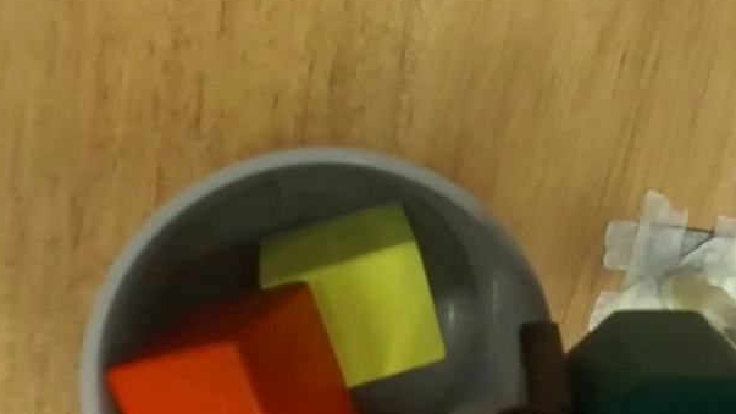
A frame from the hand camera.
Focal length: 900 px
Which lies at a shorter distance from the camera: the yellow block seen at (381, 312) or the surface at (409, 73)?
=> The yellow block seen at (381, 312)
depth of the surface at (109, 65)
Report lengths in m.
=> 0.214m
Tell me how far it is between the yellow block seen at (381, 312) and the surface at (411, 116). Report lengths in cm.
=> 5.4cm
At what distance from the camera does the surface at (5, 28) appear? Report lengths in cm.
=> 21.2cm
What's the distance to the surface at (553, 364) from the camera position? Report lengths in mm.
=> 142mm
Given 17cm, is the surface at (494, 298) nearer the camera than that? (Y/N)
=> N
